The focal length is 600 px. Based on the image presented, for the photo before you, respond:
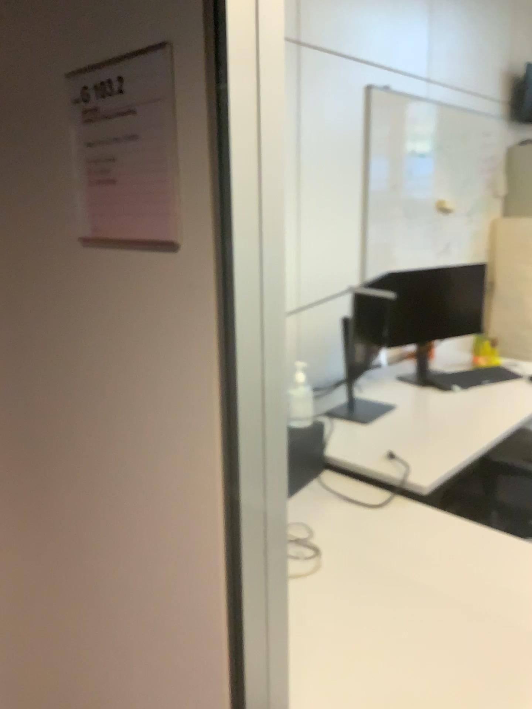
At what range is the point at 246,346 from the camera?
0.69m

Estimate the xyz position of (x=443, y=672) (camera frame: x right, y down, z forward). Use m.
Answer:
(0.32, 0.58, 1.06)

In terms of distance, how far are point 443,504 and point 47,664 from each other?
53.2 inches

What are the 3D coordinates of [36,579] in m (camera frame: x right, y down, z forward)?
(-0.43, 0.43, 1.12)

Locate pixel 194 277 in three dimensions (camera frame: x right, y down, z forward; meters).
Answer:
(-0.08, -0.08, 0.68)

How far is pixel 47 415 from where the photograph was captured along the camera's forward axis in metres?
1.00

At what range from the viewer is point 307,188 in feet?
7.84

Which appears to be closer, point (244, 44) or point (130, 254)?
point (244, 44)

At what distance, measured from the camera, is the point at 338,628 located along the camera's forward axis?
1.17 m

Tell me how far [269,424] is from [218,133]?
0.34 m

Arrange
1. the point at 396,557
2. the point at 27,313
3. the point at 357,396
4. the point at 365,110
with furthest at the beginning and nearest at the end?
the point at 357,396, the point at 365,110, the point at 396,557, the point at 27,313

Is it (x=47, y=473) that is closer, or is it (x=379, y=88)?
(x=47, y=473)

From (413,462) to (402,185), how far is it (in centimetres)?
96

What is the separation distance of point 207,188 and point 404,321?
1711 millimetres

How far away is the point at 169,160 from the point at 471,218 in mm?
1556

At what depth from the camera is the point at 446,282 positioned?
2098 millimetres

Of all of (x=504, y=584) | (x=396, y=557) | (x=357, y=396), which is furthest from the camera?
(x=357, y=396)

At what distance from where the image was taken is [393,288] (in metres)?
2.28

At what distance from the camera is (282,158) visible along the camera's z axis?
2.31 ft

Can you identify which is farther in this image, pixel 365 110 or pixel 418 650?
pixel 365 110

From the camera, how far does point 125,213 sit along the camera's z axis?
2.45 ft

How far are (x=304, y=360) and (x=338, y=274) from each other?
1.23 ft

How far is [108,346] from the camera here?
0.84 meters
